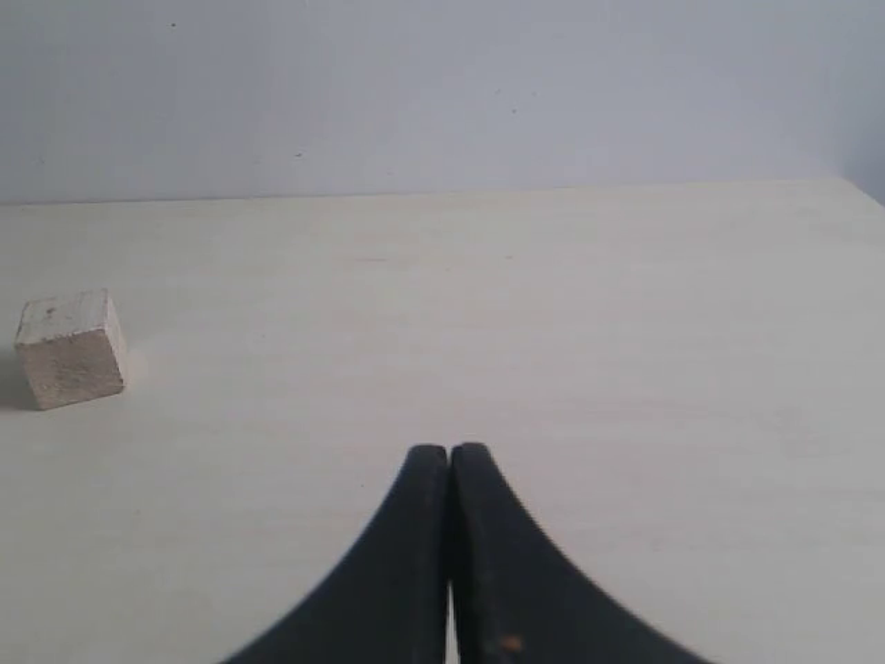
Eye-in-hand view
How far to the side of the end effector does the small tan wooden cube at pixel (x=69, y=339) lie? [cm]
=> left by 21.9
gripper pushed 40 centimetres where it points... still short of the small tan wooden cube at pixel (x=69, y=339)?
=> no
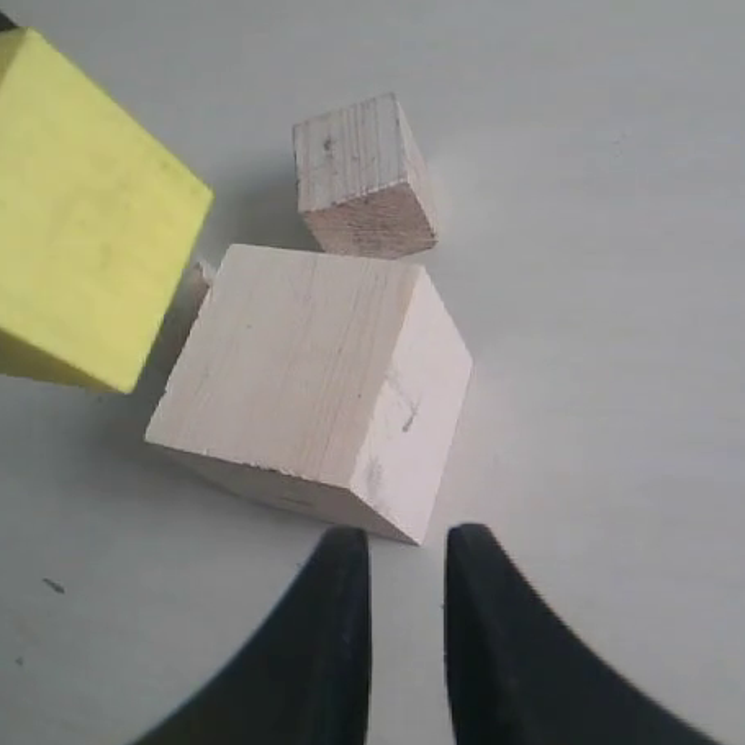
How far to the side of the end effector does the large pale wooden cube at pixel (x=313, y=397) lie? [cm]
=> left by 2.7
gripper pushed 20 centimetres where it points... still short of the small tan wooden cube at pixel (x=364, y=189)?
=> yes
